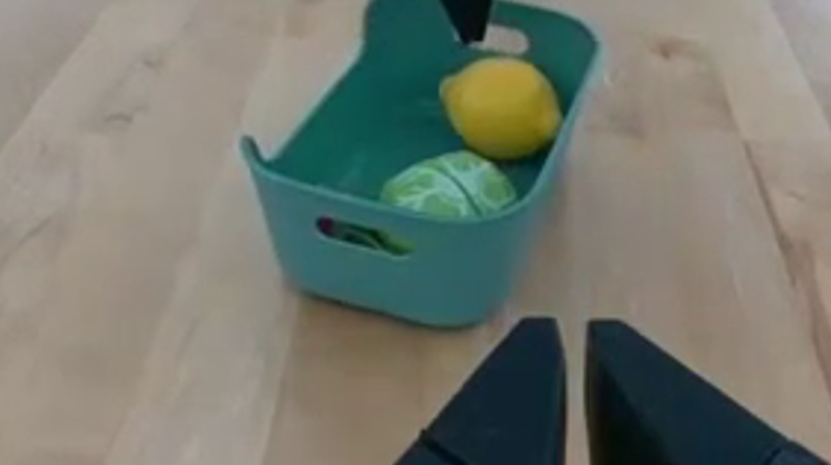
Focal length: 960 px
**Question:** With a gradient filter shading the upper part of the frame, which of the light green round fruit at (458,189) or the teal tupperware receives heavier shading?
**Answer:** the light green round fruit

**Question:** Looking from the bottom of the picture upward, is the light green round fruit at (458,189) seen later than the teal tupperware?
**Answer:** yes

